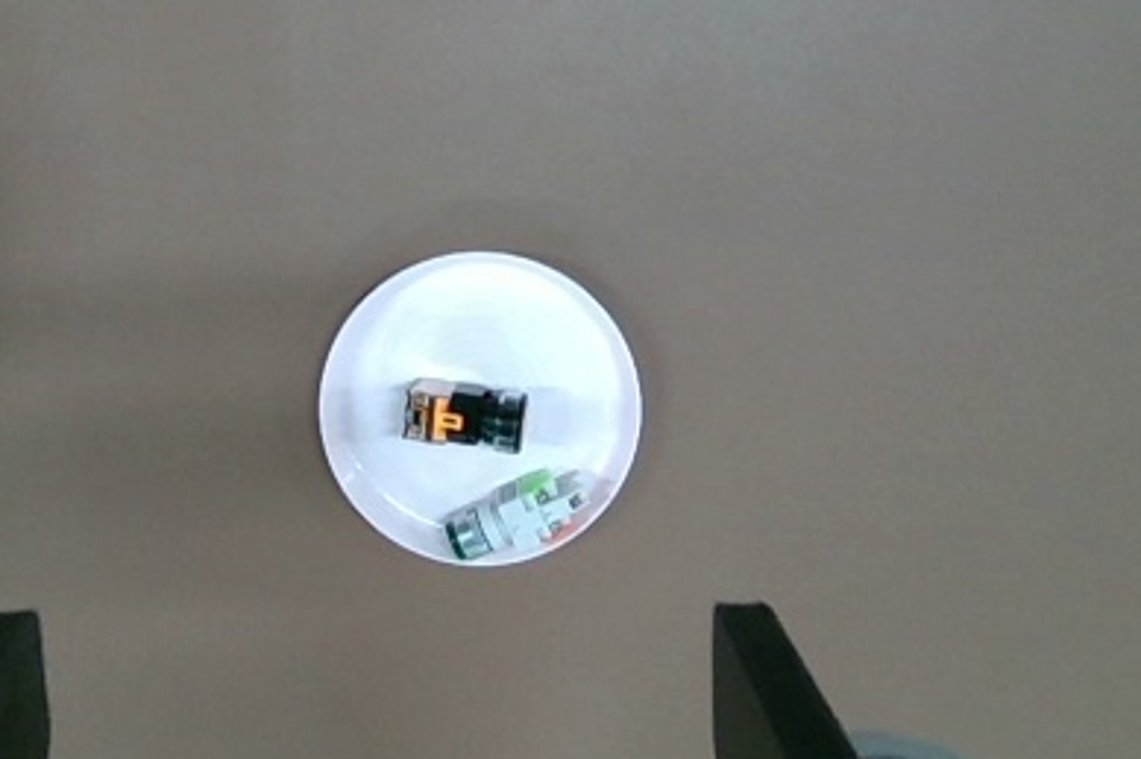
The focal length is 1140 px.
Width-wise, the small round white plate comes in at 0.181 m.
